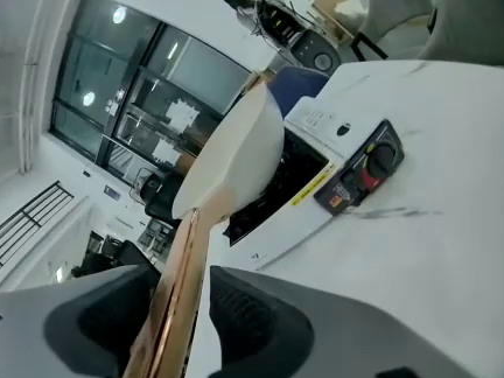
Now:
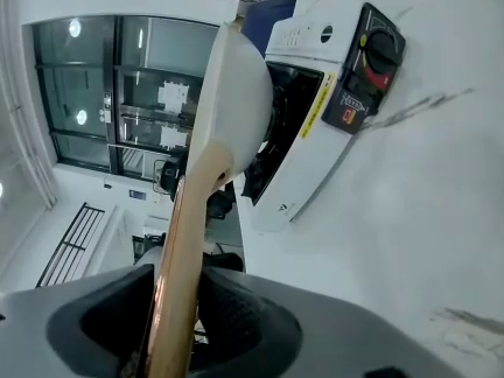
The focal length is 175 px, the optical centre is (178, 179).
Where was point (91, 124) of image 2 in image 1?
[95, 109]
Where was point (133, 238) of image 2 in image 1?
[91, 233]
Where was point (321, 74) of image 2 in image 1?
[326, 160]
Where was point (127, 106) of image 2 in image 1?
[135, 107]
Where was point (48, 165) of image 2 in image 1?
[38, 130]
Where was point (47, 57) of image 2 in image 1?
[82, 30]
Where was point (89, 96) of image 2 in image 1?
[104, 82]
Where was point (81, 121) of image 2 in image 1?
[86, 102]
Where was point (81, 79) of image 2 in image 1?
[103, 64]
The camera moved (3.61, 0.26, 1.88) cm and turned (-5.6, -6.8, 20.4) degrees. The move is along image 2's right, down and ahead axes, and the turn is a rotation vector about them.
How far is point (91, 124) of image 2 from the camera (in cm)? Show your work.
Same point in image 1: (95, 109)
Lens distortion: too large to triangulate
Estimated depth ≈ 364.6 cm
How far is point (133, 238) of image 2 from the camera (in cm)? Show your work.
Same point in image 1: (91, 233)
Lens distortion: too large to triangulate
Estimated depth ≈ 593.3 cm
